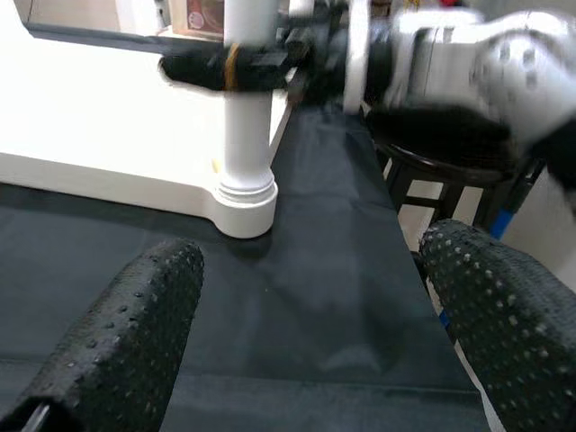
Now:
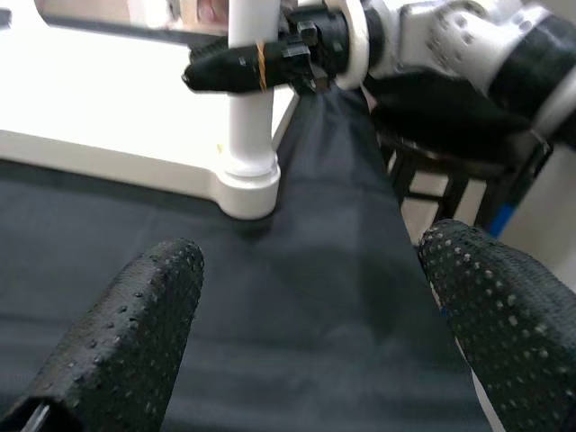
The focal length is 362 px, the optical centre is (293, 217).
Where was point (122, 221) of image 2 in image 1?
[114, 244]
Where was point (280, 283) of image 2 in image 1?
[279, 305]
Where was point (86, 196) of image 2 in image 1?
[76, 217]
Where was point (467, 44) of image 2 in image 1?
moved
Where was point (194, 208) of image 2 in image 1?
[189, 227]
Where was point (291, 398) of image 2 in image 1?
[294, 430]
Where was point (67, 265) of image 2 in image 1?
[56, 293]
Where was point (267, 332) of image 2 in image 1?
[268, 360]
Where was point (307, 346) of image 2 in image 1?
[309, 373]
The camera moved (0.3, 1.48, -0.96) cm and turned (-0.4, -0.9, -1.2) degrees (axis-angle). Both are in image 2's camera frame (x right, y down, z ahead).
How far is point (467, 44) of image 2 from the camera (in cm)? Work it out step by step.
In image 1: it moved, so can't triangulate
Estimated depth ≈ 23.2 cm
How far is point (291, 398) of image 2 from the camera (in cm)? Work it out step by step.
In image 1: (294, 430)
Lens distortion: small
Corrected for the turn = (294, 430) rotated by (0.4, 0.9, 1.2) degrees = (295, 427)
Shift in y = 427 − 398 = 29 px
Pixels from centre = 427 − 217 = 210 px
Depth = (focal length × move down − pixels from centre × move ahead) ÷ shift = (362 × 1.48 − 210 × (-0.96)) ÷ 29 = (535.76 − (-201.6)) ÷ 29 = 737.36 ÷ 29 = 25.4 cm
